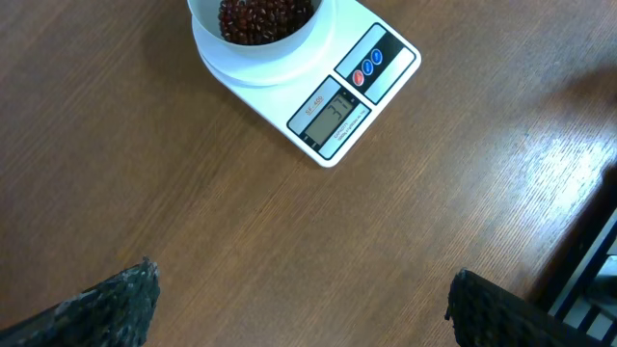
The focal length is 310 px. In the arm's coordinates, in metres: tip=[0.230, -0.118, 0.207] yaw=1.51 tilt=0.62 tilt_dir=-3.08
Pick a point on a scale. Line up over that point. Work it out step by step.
Scale: at (320, 87)
Where the gripper would land: (327, 244)
Error right in the image: about -0.005 m
Error up in the image: about 0.154 m
Image right, in the arm's axes = (cos(yaw), sin(yaw)) = (cos(1.51), sin(1.51)) = (0.061, 0.998)
Image up, in the arm's axes = (-sin(yaw), cos(yaw)) = (-0.998, 0.061)
Move = error right * image right + error up * image up = -0.005 * (0.061, 0.998) + 0.154 * (-0.998, 0.061) = (-0.154, 0.004) m
Target = tip + move = (0.230, -0.118) + (-0.154, 0.004) = (0.076, -0.114) m
Length of the move = sqrt((-0.154)^2 + 0.004^2) = 0.154 m
Lined up before moving (within 0.02 m)? 0.154 >= 0.02, so no
